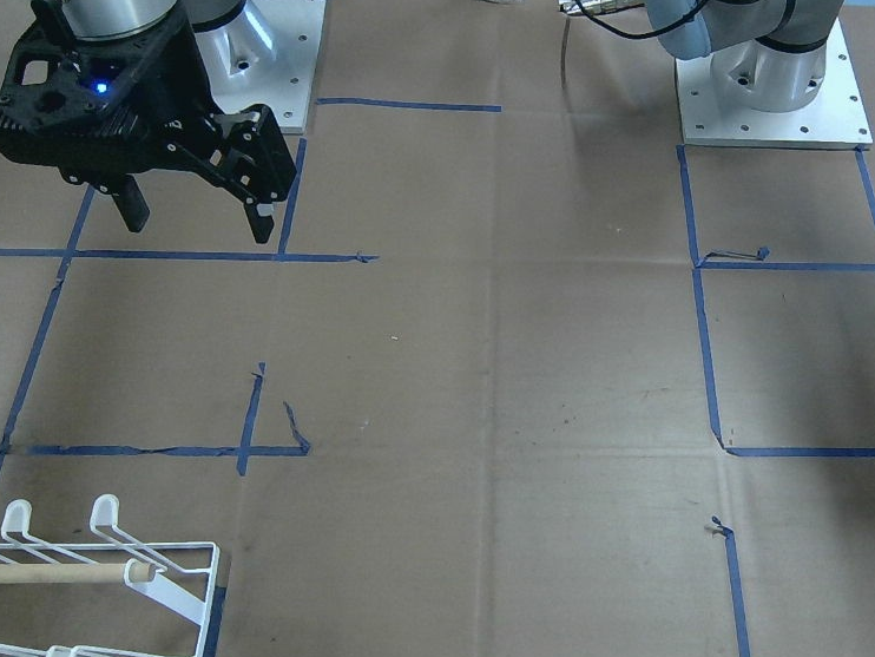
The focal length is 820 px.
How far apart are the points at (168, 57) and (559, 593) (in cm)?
56.3
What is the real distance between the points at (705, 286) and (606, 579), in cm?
36.7
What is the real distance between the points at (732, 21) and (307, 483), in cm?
67.3
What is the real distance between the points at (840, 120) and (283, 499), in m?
0.835
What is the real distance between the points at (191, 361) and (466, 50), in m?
0.566
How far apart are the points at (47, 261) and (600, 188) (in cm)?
65.4
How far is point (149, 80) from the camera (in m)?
0.469
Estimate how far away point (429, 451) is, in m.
0.851
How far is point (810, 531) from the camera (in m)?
0.831
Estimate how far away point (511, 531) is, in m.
0.810
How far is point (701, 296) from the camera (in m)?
0.962
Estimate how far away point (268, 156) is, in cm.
54.2
